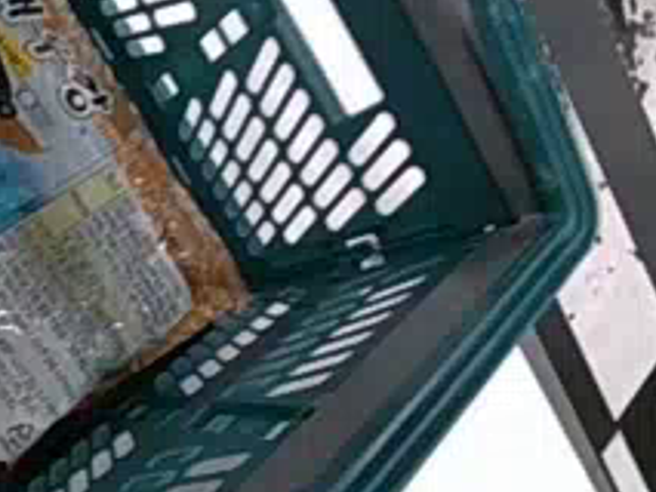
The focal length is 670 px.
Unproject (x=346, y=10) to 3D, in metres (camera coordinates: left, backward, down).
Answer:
(-0.004, -0.185, -0.063)

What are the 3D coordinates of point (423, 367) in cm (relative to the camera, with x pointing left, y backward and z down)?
(-2.0, -14.4, 2.6)

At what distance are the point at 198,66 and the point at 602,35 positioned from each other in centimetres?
201.6

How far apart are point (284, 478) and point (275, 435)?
0.80 inches

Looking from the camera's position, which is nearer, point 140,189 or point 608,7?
point 140,189

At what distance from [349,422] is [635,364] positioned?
1935 millimetres

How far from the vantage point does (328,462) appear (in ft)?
0.424

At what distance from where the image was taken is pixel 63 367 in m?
0.203

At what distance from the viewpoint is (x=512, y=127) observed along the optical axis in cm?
17.5

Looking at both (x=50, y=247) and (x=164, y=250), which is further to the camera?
(x=164, y=250)

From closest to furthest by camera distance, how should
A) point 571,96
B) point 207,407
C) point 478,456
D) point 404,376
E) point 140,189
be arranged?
point 404,376 < point 207,407 < point 140,189 < point 478,456 < point 571,96

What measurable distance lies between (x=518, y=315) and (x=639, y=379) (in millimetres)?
1915

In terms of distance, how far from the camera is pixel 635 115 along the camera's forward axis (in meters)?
2.062

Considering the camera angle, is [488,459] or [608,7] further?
[608,7]

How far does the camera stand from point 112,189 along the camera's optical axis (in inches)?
8.85

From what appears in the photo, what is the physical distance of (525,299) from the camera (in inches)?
6.21

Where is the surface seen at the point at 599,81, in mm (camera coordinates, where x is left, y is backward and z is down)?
(-741, -1967, -454)

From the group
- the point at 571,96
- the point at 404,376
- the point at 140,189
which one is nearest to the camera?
the point at 404,376

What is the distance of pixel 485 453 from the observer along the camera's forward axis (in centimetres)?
37.2

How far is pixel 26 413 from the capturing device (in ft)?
0.638

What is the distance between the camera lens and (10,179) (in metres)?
0.203

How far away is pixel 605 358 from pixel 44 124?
5.888 feet

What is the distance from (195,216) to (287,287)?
0.151 ft
